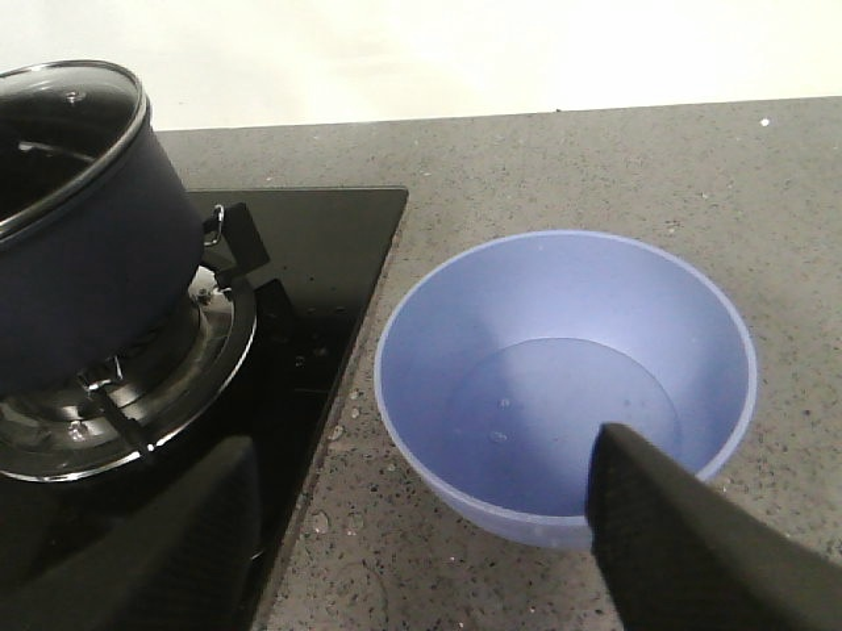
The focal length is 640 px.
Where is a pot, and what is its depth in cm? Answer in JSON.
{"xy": [79, 251], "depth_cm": 27.3}
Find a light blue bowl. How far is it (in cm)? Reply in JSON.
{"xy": [566, 381], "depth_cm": 32.1}
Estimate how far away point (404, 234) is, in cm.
44.5
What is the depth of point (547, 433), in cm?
30.7
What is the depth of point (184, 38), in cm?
55.0
